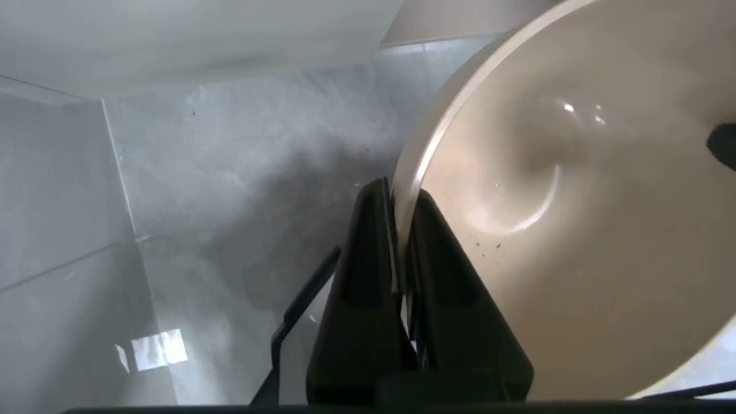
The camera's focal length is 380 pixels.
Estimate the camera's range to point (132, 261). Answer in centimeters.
Approx. 63.6 centimeters
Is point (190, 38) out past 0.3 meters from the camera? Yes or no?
Yes
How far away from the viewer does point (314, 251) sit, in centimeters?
Approx. 70.8 centimeters
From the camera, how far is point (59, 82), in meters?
Approx. 0.420 meters
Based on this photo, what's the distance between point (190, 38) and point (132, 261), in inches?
Approx. 17.2 inches
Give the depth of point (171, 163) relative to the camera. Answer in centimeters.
Approx. 64.5 centimeters
